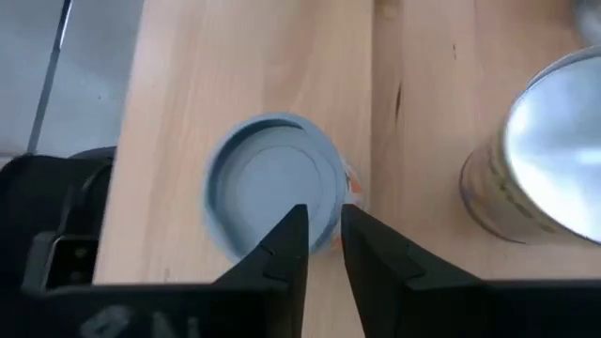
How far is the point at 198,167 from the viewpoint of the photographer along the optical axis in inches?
8.19

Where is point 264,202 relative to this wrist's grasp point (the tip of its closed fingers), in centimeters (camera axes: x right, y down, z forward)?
(-2.5, -0.5, 1.5)

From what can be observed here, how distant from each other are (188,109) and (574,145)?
0.700 feet

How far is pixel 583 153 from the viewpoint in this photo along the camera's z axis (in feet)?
0.315

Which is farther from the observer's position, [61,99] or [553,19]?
[61,99]

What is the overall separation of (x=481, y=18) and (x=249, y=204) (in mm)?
207

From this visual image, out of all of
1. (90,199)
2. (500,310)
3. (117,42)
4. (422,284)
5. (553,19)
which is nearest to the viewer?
(500,310)

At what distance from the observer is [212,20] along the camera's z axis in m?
0.231

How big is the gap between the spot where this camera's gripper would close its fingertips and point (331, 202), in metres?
0.008

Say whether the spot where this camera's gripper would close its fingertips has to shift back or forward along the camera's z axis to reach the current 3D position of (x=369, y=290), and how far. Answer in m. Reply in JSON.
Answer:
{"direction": "back", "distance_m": 0.033}

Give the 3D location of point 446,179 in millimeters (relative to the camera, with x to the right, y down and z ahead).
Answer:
(95, 7, 196)

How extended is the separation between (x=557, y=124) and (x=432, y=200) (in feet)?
0.338

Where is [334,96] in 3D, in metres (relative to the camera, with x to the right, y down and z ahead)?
(0.021, -0.044, 0.185)

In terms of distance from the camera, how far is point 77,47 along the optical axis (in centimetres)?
166.8

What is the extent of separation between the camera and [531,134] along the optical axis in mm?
102

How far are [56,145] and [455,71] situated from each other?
188.6cm

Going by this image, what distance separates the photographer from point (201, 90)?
0.724 feet

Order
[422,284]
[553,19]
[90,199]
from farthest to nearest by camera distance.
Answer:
[90,199]
[553,19]
[422,284]

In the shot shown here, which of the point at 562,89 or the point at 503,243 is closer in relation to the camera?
the point at 562,89

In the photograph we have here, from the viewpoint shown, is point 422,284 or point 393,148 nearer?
point 422,284

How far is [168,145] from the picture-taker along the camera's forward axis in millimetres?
221

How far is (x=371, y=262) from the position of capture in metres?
0.074

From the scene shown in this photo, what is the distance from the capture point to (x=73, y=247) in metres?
0.238

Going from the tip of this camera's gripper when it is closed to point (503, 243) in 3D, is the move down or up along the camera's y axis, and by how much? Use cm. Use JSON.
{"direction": "down", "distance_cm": 2.5}

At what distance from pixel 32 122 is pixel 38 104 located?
104mm

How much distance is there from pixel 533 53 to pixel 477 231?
0.397 feet

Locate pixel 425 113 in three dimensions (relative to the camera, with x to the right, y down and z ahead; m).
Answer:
(0.087, -0.039, 0.209)
